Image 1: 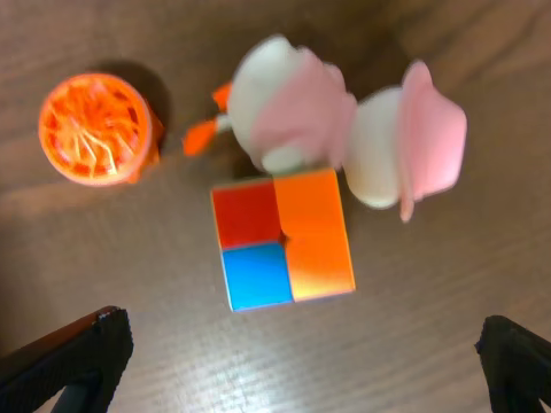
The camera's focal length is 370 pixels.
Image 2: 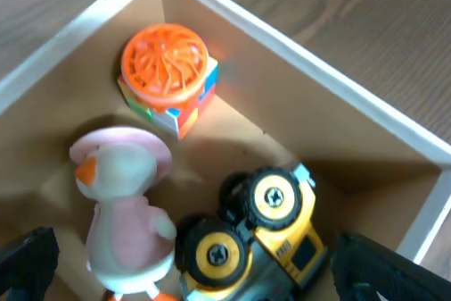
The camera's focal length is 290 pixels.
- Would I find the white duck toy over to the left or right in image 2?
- Left.
